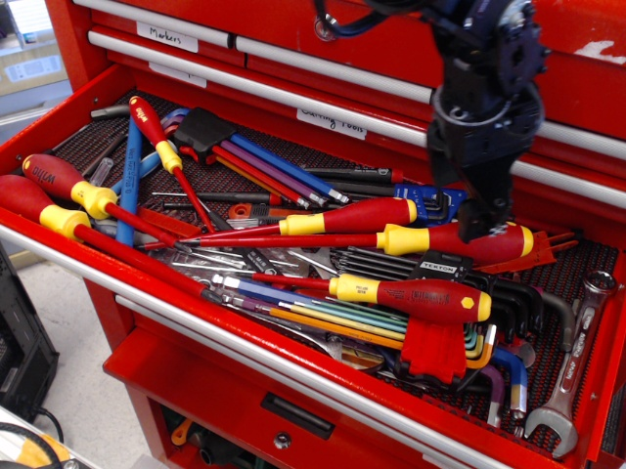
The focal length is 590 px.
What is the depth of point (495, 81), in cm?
30.0
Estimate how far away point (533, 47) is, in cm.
28.9
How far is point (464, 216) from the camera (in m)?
0.370
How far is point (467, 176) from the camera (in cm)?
35.6
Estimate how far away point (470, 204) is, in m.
0.363
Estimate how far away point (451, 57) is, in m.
0.300
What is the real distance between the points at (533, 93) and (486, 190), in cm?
6.0
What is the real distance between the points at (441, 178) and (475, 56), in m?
0.142
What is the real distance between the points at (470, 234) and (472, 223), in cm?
1.5
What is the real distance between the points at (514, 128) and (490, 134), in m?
0.015
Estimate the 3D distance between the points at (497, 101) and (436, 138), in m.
0.081
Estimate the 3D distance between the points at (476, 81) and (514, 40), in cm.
3.2
